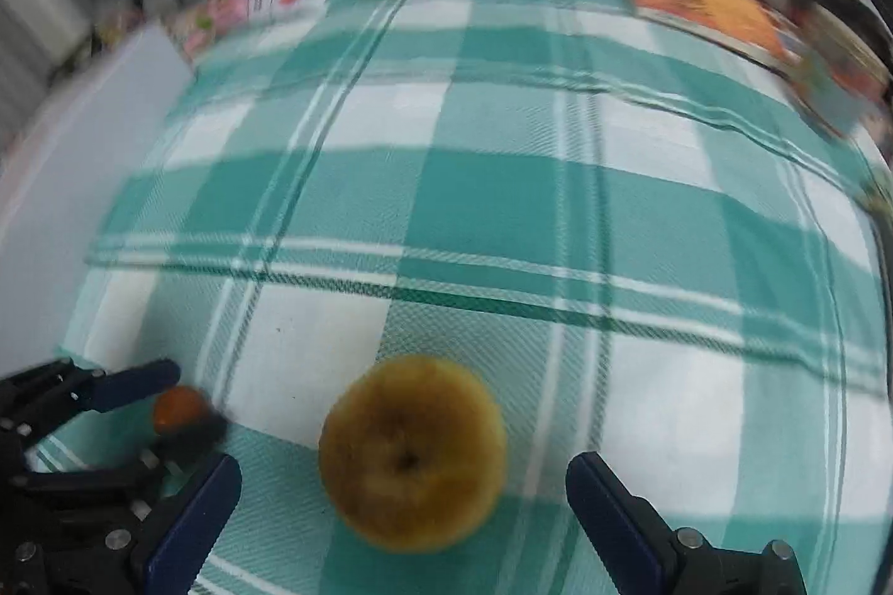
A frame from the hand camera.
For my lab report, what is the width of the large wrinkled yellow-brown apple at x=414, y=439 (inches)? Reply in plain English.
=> Looks like 2.3 in.
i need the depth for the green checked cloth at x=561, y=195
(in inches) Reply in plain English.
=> About 7.0 in.
